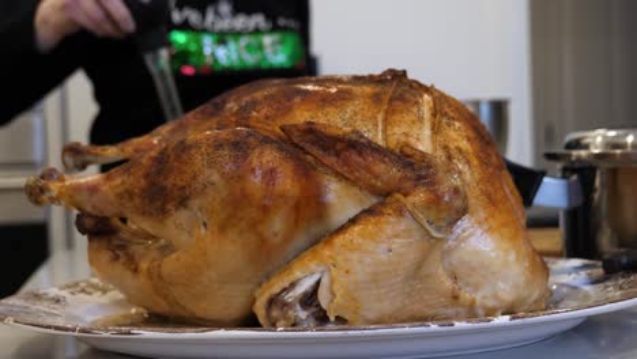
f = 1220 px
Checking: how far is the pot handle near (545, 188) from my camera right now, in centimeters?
121.4 centimeters

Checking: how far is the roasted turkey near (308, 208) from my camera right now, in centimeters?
93.8 centimeters

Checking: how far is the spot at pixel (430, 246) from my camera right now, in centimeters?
91.8 centimeters

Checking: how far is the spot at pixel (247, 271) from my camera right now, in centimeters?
93.7 centimeters

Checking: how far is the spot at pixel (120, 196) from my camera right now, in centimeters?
99.8 centimeters

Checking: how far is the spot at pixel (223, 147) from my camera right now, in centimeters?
95.0 centimeters

